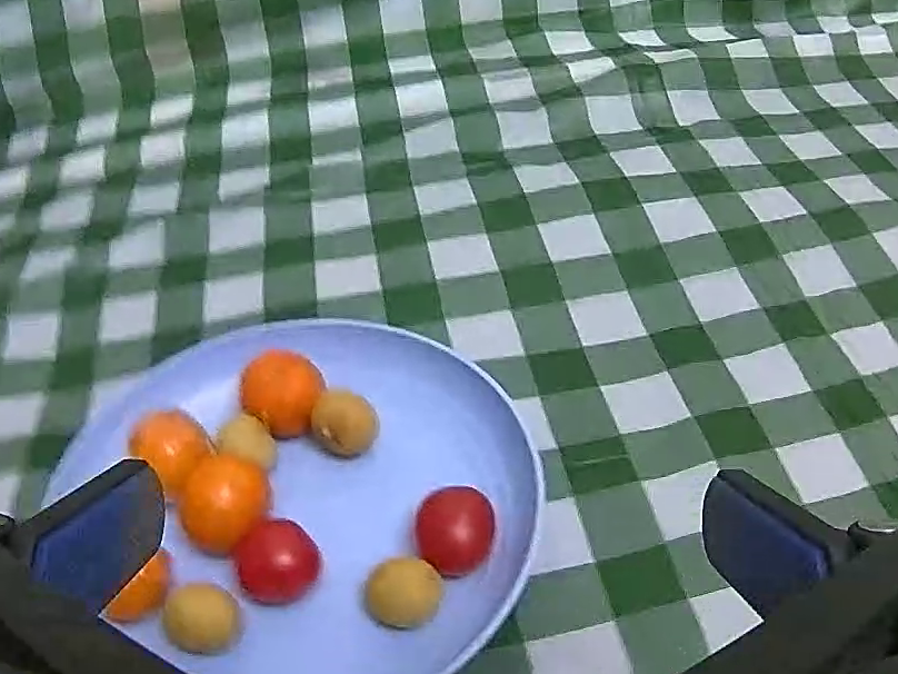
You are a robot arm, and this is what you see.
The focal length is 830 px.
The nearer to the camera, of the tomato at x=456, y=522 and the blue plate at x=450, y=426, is the tomato.
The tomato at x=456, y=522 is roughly 28 mm across.
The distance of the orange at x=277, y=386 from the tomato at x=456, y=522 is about 100 mm.
